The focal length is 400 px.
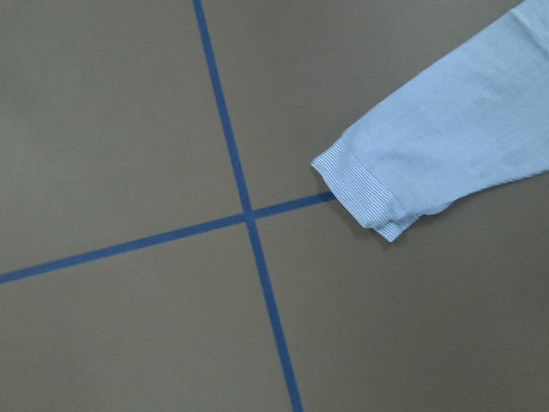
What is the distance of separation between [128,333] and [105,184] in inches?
6.32

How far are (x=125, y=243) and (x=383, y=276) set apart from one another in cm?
27.0

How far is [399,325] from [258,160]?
0.728 feet

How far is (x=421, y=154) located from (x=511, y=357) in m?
0.216

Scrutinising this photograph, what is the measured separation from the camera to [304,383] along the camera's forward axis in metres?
0.389

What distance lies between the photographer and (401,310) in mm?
394

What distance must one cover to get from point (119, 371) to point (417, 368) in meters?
0.295

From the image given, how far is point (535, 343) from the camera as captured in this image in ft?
1.247

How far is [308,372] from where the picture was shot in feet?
1.279

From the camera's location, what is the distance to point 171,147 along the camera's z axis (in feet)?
1.447

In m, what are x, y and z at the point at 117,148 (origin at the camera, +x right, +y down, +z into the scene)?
(-0.175, -0.066, 0.445)

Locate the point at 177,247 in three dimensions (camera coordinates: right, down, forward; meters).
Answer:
(-0.102, 0.041, 0.420)

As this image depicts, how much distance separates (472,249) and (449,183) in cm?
7.0

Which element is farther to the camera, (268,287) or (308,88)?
(308,88)

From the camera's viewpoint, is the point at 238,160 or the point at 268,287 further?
the point at 238,160

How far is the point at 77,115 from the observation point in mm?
455

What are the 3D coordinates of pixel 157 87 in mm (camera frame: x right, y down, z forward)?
(-134, -137, 455)

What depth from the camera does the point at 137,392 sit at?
39.8 centimetres

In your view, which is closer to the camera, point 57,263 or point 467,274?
point 467,274

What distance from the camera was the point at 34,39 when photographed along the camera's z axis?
47.5cm

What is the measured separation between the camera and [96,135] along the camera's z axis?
449 millimetres
